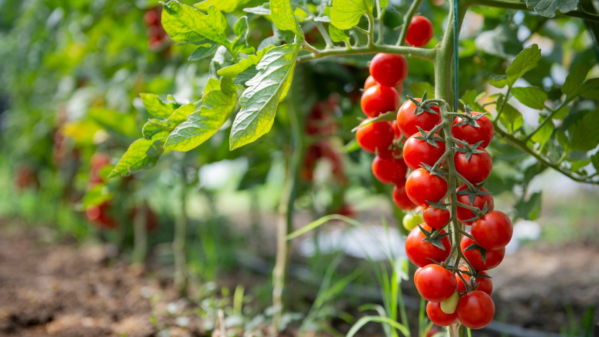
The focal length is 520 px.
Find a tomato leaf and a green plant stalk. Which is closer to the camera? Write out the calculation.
Tomato leaf: pixel (263, 95), depth ≈ 33.3 cm
Green plant stalk: pixel (285, 220), depth ≈ 67.2 cm
Comparison: 33.3 < 67.2
Answer: tomato leaf
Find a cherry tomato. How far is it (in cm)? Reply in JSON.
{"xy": [425, 248], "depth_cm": 32.5}
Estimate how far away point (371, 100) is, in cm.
39.1
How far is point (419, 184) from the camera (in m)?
0.315
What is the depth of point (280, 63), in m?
0.336
